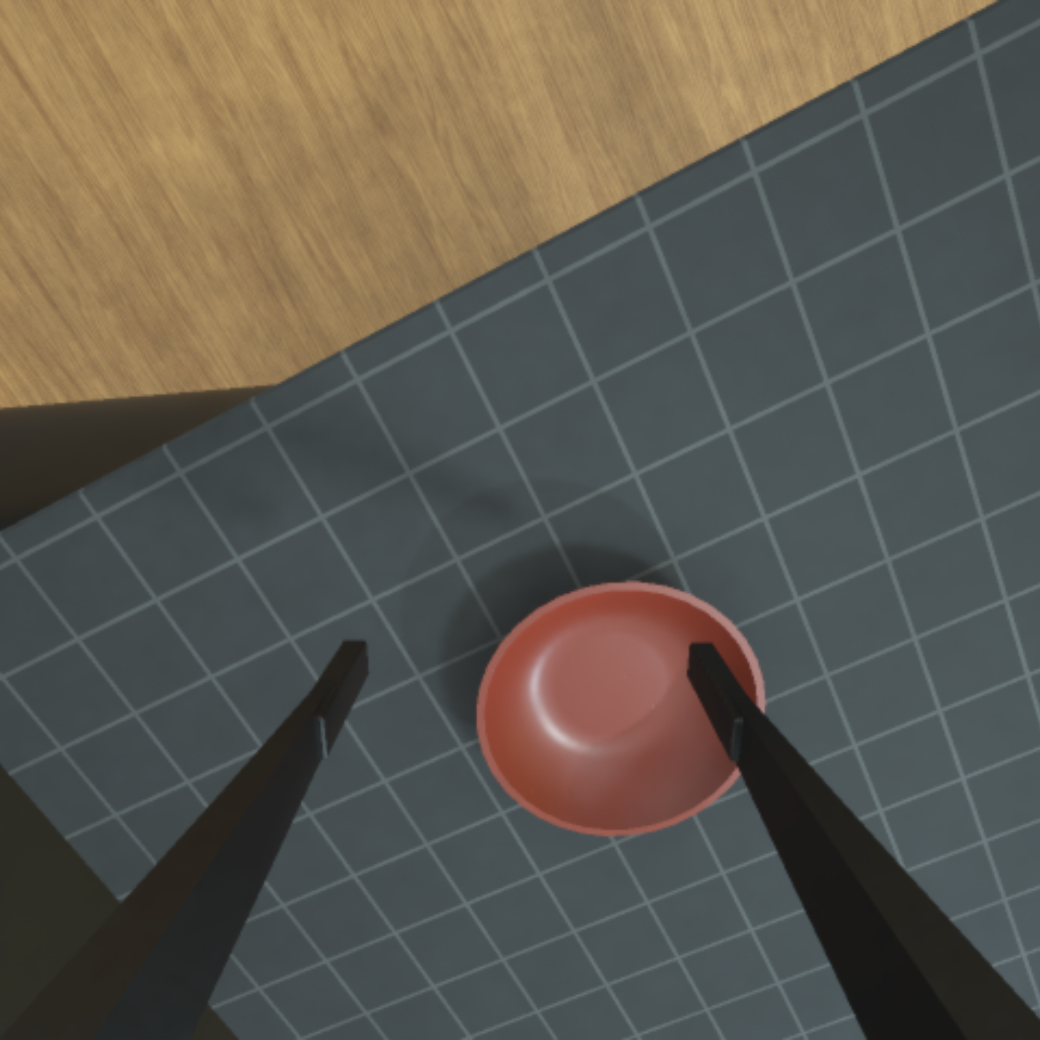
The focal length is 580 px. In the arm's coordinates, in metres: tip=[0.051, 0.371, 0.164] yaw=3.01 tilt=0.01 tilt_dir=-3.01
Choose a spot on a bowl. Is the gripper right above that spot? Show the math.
Bowl: pixel (609, 709)
Spot straight below the gripper: (524, 556)
Offset right in the picture ≈ 0.036 m
Offset up in the picture ≈ -0.066 m
Picture right, in the arm's axes = (cos(yaw), sin(yaw)) = (cos(3.01), sin(3.01)) = (-0.991, 0.131)
Picture up, in the arm's axes = (-sin(yaw), cos(yaw)) = (-0.131, -0.991)
Move = offset right × picture right + offset up × picture up = 0.036 × (-0.991, 0.131) + (-0.066) × (-0.131, -0.991) = (-0.027, 0.070) m
Target = tip + move = (0.051, 0.371) + (-0.027, 0.070) = (0.024, 0.441) m
Length of the move = √((-0.027)² + 0.070²) = 0.075 m
Lined up (within 0.02 m)? 0.075 ≥ 0.02, so no
